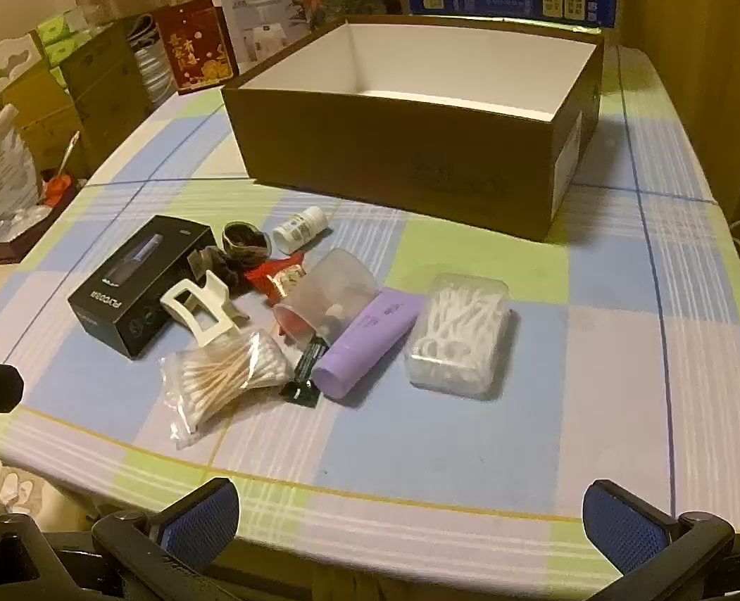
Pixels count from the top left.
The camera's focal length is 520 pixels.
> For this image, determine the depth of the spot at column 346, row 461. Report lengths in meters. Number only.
0.324
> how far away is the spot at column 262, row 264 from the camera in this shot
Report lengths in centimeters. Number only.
43.5
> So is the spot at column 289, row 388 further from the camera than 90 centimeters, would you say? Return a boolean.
False
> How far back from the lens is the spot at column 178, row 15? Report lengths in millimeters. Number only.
724
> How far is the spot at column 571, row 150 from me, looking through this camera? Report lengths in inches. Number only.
17.8
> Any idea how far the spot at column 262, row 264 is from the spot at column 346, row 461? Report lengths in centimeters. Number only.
18.8
